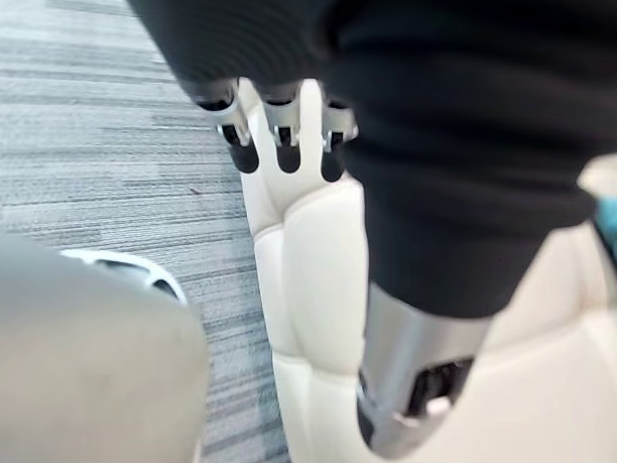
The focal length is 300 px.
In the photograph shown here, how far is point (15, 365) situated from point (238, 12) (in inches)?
5.39

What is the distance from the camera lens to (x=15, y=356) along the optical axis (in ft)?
0.36

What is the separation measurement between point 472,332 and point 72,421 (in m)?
0.15

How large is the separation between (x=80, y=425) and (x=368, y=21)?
6.43 inches

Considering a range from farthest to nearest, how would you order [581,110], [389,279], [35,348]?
[35,348] → [389,279] → [581,110]

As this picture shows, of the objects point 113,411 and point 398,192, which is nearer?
point 398,192

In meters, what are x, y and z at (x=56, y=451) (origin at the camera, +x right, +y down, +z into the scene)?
(-0.094, 0.082, 0.111)

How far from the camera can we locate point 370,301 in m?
0.07

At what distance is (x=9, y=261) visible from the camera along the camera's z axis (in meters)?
0.12

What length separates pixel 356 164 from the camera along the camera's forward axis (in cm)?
5.8

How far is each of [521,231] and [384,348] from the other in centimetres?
3.4

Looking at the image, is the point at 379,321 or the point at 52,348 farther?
the point at 52,348

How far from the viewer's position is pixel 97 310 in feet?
0.45

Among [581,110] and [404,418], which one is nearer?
[581,110]

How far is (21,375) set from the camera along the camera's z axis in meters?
0.11

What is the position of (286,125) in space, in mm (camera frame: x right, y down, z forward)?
(-11, -54, 157)

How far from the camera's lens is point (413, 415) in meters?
0.06

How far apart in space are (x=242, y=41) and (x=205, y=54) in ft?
0.04

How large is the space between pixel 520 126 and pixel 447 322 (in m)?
0.03

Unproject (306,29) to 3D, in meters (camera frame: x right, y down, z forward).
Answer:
(0.000, -0.038, 0.058)

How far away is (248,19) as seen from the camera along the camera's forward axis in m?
0.06

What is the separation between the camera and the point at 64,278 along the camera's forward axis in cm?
13.5

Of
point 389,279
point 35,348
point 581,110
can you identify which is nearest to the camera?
point 581,110
